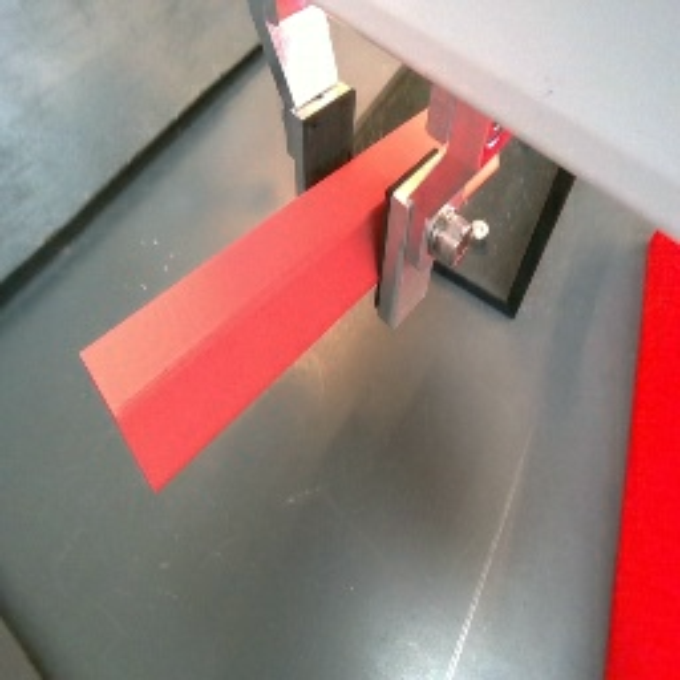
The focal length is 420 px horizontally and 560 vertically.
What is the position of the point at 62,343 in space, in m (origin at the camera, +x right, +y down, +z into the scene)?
(-0.135, 0.000, 0.207)

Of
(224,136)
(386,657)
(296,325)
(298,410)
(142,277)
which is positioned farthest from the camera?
(224,136)

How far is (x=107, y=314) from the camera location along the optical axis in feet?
0.702

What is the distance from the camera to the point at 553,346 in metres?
0.202

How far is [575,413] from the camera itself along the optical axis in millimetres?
187

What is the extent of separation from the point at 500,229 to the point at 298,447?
0.462 ft

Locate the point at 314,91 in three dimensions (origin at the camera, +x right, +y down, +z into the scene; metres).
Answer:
(-0.006, -0.062, 0.137)

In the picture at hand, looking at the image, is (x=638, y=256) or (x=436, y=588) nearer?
(x=436, y=588)

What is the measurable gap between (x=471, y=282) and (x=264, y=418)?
11.6cm

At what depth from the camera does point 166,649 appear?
15.0 centimetres

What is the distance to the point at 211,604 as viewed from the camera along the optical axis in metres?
0.156

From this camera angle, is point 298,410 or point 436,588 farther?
point 298,410

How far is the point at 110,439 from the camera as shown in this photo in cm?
18.5

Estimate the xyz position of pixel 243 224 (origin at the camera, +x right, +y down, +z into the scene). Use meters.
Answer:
(-0.051, -0.051, 0.240)

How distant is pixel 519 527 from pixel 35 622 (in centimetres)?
18.8

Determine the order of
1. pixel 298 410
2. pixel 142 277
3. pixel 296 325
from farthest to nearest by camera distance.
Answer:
pixel 142 277 > pixel 298 410 > pixel 296 325

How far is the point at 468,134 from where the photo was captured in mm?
109

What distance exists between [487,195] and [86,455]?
22.8 centimetres

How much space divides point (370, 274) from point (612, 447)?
5.03 inches

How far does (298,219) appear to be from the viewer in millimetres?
127

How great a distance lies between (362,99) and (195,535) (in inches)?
9.29

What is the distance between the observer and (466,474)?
0.176 m
